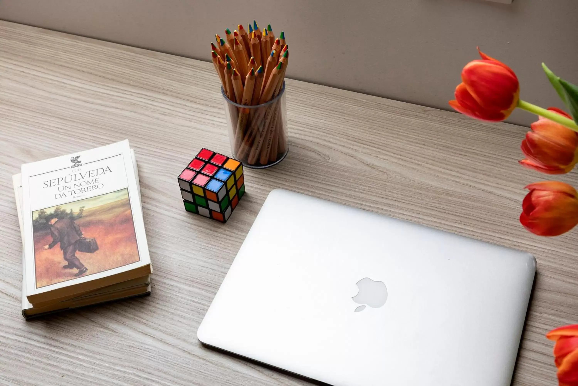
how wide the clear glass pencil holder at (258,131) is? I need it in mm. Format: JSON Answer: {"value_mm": 78}
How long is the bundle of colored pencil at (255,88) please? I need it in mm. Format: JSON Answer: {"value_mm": 170}
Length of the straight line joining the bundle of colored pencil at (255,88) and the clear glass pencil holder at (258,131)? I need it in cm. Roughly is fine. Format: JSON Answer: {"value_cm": 6}
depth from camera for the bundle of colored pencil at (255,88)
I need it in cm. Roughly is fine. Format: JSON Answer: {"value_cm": 94}
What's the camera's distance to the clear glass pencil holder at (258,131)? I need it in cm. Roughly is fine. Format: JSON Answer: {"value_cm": 99}
